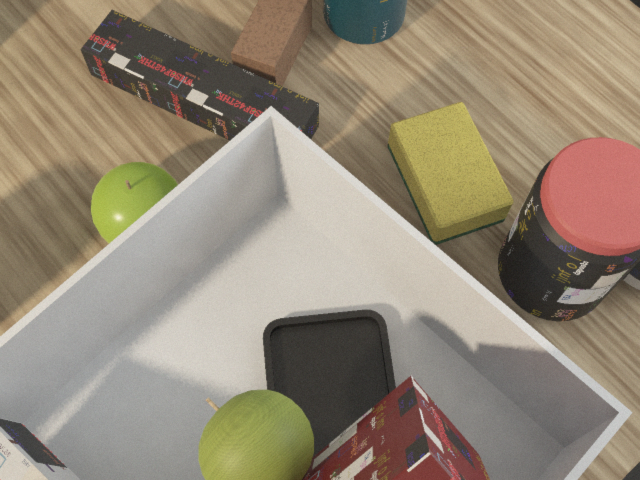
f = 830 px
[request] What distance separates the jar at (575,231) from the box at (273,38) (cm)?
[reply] Roughly 30.5cm.
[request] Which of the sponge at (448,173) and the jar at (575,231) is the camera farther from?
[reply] The sponge.
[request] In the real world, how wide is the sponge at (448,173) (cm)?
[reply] Roughly 6.8cm.
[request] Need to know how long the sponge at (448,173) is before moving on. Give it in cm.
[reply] Roughly 10.2cm.
